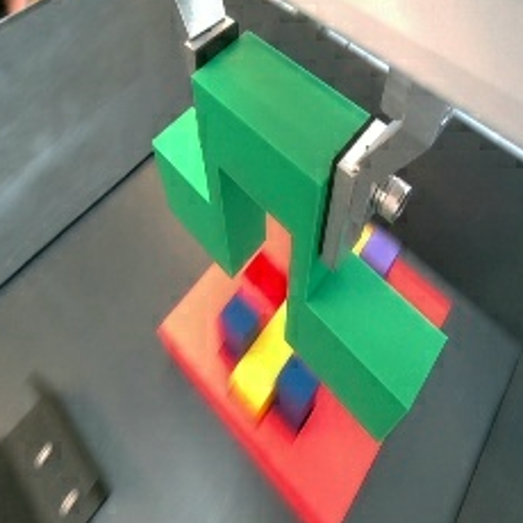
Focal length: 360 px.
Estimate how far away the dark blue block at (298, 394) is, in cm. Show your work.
Real span ≈ 3.1 cm
Edge pixels: (278, 384), (312, 401)
Apparent span = sqrt((312 - 278)^2 + (401 - 384)^2) = 38 px
Distance from the camera = focal length * real span / apparent span = 360 * 3.1 / 38 = 29.4 cm
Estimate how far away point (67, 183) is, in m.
0.506
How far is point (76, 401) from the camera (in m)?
0.407
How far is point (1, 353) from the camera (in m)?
0.431
